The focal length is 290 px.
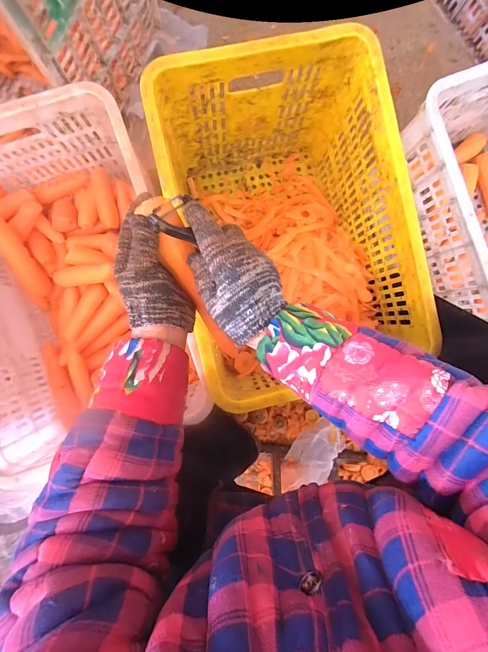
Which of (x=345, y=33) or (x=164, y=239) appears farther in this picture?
(x=345, y=33)

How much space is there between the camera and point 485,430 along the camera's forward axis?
193 millimetres

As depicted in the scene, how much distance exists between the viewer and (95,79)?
57.3cm

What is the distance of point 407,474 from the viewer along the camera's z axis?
9.23 inches

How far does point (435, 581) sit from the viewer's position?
0.141 meters

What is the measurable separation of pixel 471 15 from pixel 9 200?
1.115m

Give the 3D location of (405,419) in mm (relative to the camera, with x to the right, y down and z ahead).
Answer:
(120, 69, 214)

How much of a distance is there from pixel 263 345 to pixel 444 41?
1.012 metres

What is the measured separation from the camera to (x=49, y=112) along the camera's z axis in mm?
451

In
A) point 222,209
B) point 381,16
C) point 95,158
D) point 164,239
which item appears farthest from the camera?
point 381,16

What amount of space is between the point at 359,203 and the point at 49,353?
686 millimetres

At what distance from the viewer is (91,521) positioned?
220 millimetres

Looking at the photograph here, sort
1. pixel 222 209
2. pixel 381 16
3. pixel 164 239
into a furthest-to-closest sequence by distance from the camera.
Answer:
pixel 381 16 → pixel 222 209 → pixel 164 239

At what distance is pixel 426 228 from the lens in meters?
0.584

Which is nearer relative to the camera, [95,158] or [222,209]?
[95,158]

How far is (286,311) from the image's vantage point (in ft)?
0.876

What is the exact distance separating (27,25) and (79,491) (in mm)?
598

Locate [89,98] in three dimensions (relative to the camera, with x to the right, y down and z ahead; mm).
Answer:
(-233, -343, 437)

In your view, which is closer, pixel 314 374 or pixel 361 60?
pixel 314 374

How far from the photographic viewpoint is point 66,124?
474mm

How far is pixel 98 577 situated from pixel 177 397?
13.5 cm

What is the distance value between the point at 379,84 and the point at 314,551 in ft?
1.931

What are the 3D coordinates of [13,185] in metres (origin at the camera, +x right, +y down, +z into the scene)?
(-0.440, -0.267, 0.552)
